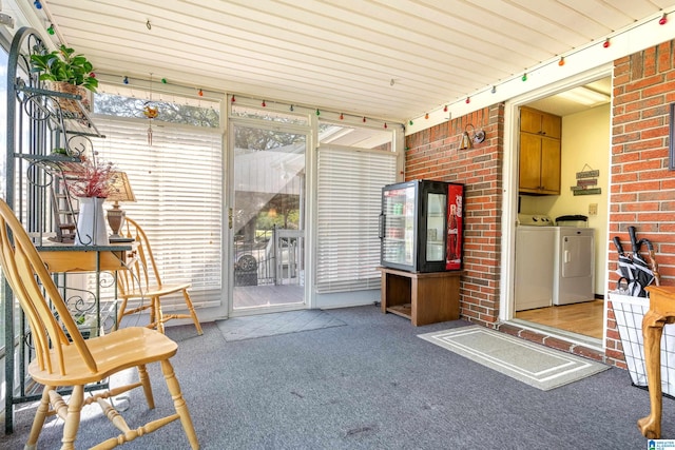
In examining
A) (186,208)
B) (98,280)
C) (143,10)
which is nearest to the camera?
(98,280)

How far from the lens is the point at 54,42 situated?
2564 millimetres

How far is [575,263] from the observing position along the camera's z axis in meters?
4.18

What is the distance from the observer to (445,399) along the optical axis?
1.96 m

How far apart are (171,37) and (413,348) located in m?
3.01

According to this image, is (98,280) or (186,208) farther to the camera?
(186,208)

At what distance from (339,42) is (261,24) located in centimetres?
59

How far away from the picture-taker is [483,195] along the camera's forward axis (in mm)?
3475

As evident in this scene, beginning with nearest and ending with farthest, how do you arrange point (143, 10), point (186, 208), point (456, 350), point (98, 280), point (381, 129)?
point (98, 280) → point (143, 10) → point (456, 350) → point (186, 208) → point (381, 129)

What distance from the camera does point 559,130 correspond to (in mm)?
4730

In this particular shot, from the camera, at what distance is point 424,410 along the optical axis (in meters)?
1.84

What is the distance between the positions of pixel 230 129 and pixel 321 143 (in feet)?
3.34

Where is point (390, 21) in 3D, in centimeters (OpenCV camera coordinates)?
(36, -139, 236)

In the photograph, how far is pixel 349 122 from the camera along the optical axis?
4.24 metres

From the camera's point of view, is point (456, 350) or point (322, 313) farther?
point (322, 313)

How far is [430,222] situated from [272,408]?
2374 mm

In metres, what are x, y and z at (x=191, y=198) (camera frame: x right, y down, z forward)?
(-1.43, -0.26, 3.38)

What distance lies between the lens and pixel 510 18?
7.58 ft

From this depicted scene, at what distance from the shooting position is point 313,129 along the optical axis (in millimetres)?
4016

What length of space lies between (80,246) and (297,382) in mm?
1415

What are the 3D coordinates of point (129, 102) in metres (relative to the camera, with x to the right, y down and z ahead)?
(-1.96, -1.15, 3.25)

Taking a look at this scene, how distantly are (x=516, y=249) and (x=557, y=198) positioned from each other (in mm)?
1820

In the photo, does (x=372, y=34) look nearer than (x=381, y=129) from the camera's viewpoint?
Yes
